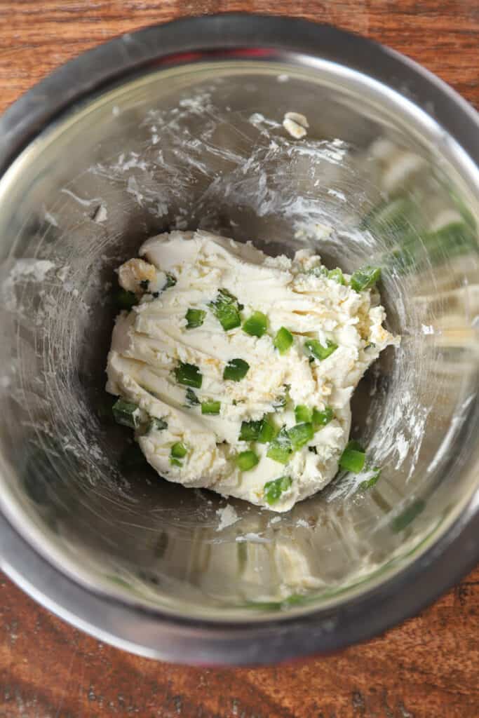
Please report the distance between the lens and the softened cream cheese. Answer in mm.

The distance from the camera to the softened cream cheese is 369 mm.

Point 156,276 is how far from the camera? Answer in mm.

The z-distance from the camera to point 156,276 is 377 mm.

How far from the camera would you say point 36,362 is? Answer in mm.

The camera depth at point 36,362 is 350 mm.

